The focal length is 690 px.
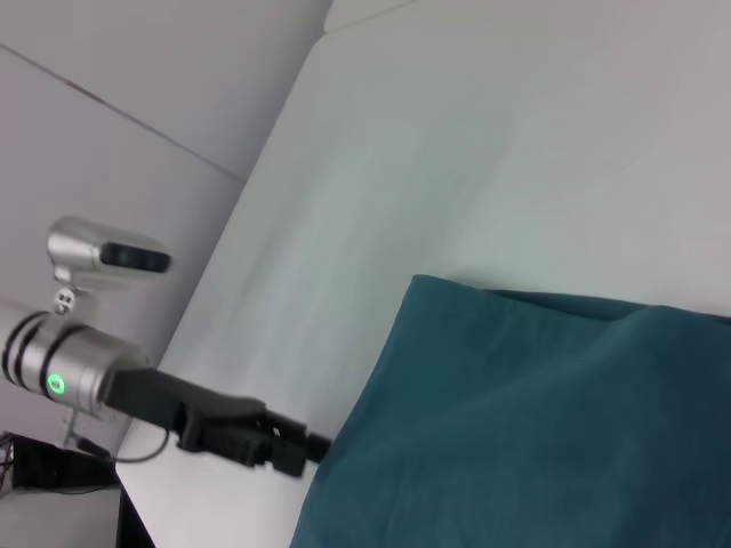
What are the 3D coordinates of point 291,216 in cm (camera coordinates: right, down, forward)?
(-8.7, -6.6, 75.0)

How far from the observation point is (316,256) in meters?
0.659

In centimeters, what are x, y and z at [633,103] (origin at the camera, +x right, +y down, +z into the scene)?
(15.2, -10.1, 40.7)

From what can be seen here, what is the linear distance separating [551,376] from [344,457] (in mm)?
165

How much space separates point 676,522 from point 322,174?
52.2 cm

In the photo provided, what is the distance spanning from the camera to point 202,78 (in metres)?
0.912

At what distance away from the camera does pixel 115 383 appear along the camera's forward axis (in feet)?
1.584

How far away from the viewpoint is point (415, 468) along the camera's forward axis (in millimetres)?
408

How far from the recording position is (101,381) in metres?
0.478

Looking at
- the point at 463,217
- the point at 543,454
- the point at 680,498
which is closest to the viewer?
the point at 680,498

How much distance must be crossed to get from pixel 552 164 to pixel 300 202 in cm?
35.8

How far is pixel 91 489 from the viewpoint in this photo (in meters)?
1.830

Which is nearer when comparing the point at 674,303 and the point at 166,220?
the point at 674,303

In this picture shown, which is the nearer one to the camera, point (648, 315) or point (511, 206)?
point (648, 315)

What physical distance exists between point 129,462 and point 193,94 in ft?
1.534

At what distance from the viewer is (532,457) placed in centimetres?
34.6

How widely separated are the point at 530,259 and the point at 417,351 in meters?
0.096

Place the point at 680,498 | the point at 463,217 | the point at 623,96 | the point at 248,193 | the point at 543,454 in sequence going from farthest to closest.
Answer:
the point at 248,193 → the point at 463,217 → the point at 623,96 → the point at 543,454 → the point at 680,498

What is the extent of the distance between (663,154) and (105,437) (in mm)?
759

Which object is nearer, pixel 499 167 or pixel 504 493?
pixel 504 493

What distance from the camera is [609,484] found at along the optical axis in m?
0.309

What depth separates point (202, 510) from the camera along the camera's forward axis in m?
0.622

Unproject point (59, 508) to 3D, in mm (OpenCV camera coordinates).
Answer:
(-790, 586, 1768)
